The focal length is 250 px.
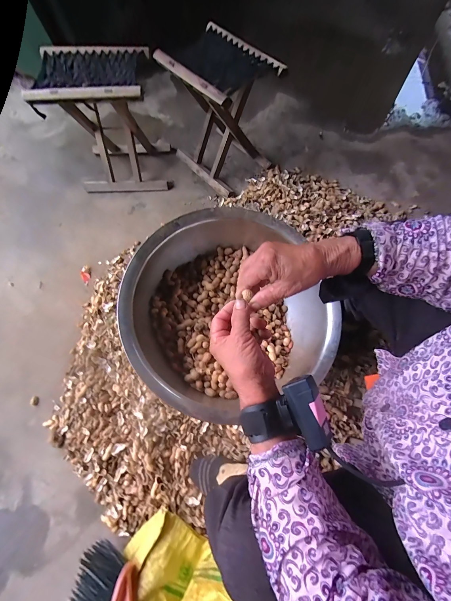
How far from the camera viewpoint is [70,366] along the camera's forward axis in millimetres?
723

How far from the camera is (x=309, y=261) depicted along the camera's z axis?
28.9cm

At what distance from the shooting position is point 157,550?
0.539m

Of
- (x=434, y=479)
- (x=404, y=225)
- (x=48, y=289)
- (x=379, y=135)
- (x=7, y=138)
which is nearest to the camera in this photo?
(x=434, y=479)

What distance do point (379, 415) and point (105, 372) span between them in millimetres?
654

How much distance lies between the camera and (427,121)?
886 millimetres

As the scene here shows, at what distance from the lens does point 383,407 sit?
1.101ft

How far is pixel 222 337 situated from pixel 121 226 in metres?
0.753

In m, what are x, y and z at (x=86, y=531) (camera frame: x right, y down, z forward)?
(-0.336, 0.559, 0.599)

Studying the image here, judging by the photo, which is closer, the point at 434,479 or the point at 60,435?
the point at 434,479

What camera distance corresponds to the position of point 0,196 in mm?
935

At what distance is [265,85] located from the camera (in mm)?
955

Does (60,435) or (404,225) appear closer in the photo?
(404,225)

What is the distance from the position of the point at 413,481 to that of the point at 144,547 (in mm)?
620

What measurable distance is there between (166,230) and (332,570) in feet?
1.828

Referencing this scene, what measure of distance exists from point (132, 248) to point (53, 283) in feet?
0.916

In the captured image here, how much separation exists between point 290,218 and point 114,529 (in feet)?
3.055

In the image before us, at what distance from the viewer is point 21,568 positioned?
1.934 feet

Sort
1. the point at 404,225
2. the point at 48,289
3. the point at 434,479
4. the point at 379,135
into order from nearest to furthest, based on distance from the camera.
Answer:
the point at 434,479 < the point at 404,225 < the point at 48,289 < the point at 379,135

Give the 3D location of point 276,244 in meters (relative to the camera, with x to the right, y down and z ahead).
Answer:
(0.063, -0.069, 0.307)

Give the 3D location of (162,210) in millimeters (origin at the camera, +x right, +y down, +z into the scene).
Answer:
(-236, -335, 926)

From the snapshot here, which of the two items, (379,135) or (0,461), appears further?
(379,135)

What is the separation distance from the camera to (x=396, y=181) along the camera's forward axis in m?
0.866
